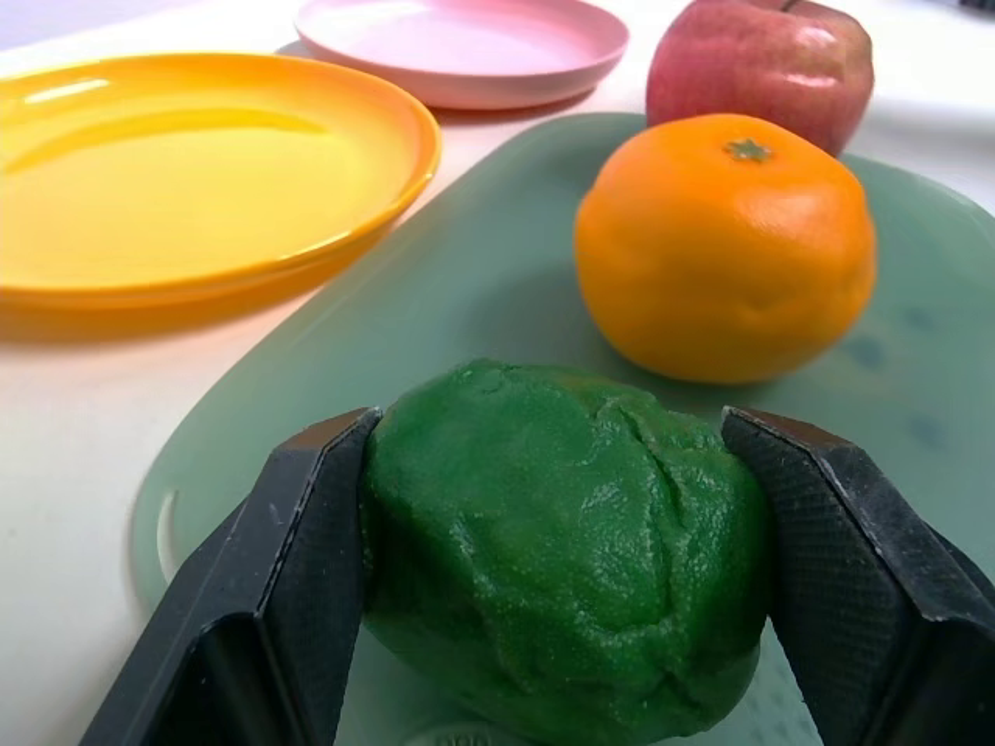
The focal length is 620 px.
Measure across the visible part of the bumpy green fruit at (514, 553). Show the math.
True span ≈ 5.5 cm
Edges: (366, 553), (770, 553)
Span in the image = 770 - 366 = 404 px
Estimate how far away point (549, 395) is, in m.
0.09
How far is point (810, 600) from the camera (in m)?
0.07
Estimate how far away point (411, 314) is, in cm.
18.3
